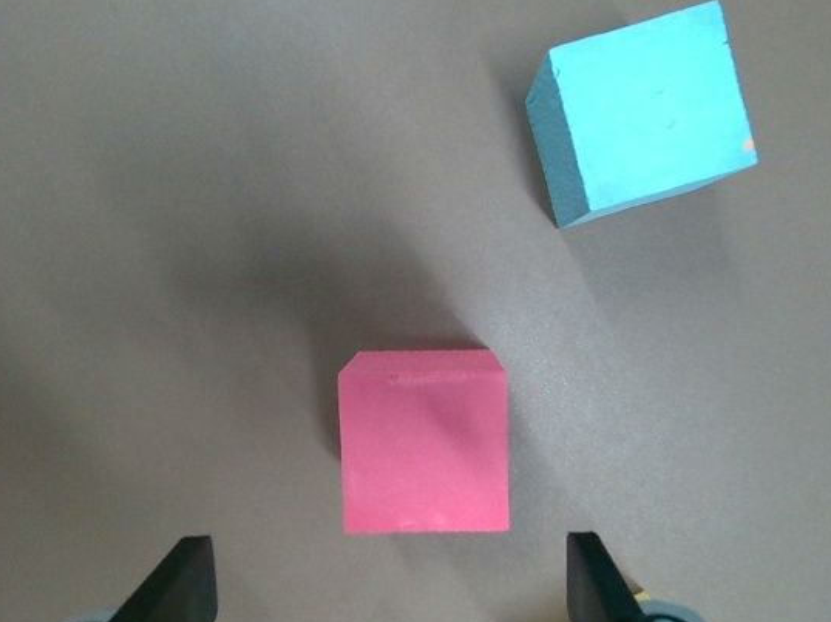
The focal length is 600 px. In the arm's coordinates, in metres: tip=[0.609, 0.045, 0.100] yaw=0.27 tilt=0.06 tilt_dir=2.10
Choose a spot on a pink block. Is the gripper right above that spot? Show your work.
Pink block: pixel (422, 414)
Spot straight below the gripper: (401, 485)
Error right in the picture ≈ 0.008 m
Error up in the picture ≈ 0.025 m
Picture right, in the arm's axes = (cos(yaw), sin(yaw)) = (cos(0.27), sin(0.27)) = (0.964, 0.267)
Picture up, in the arm's axes = (-sin(yaw), cos(yaw)) = (-0.267, 0.964)
Move = error right · picture right + error up · picture up = 0.008 · (0.964, 0.267) + 0.025 · (-0.267, 0.964) = (0.001, 0.026) m
New position = tip + move = (0.609, 0.045) + (0.001, 0.026) = (0.610, 0.071) m
Distance to move = √(0.001² + 0.026²) = 0.026 m
Lined up (within 0.02 m)? 0.026 ≥ 0.02, so no
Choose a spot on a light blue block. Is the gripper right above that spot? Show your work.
Light blue block: pixel (635, 105)
Spot straight below the gripper: (401, 485)
Error right in the picture ≈ 0.083 m
Error up in the picture ≈ 0.132 m
Picture right, in the arm's axes = (cos(yaw), sin(yaw)) = (cos(0.27), sin(0.27)) = (0.964, 0.267)
Picture up, in the arm's axes = (-sin(yaw), cos(yaw)) = (-0.267, 0.964)
Move = error right · picture right + error up · picture up = 0.083 · (0.964, 0.267) + 0.132 · (-0.267, 0.964) = (0.045, 0.149) m
New position = tip + move = (0.609, 0.045) + (0.045, 0.149) = (0.654, 0.194) m
Distance to move = √(0.045² + 0.149²) = 0.156 m
Lined up (within 0.02 m)? 0.156 ≥ 0.02, so no
